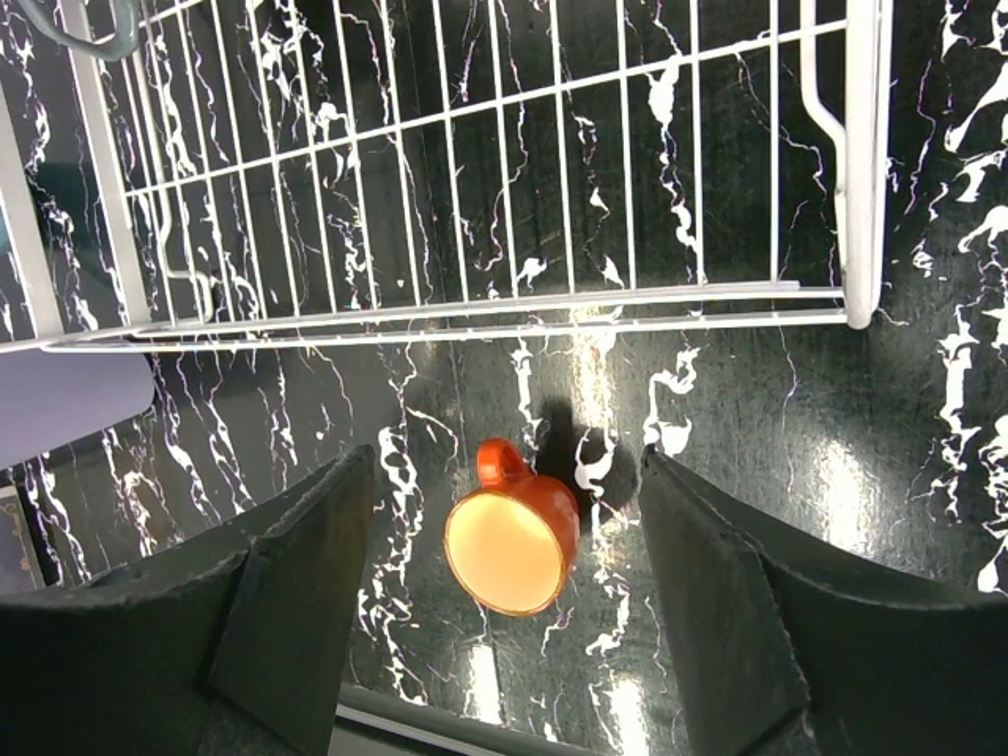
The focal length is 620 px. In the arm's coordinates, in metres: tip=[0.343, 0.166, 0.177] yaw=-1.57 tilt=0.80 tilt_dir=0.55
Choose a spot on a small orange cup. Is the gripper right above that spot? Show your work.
Small orange cup: at (512, 544)
Where the gripper would land: (671, 359)
Error right in the picture ~ -0.057 m
Error up in the picture ~ -0.084 m
Picture right, in the arm's axes = (cos(yaw), sin(yaw)) = (cos(-1.57), sin(-1.57)) = (0.001, -1.000)
Picture up, in the arm's axes = (-sin(yaw), cos(yaw)) = (1.000, 0.001)
Move = error right * picture right + error up * picture up = -0.057 * (0.001, -1.000) + (-0.084) * (1.000, 0.001) = (-0.084, 0.057) m
Target = tip + move = (0.343, 0.166) + (-0.084, 0.057) = (0.259, 0.223) m
Distance to move = sqrt((-0.084)**2 + 0.057**2) = 0.102 m
Lined up (within 0.02 m)? 0.102 >= 0.02, so no
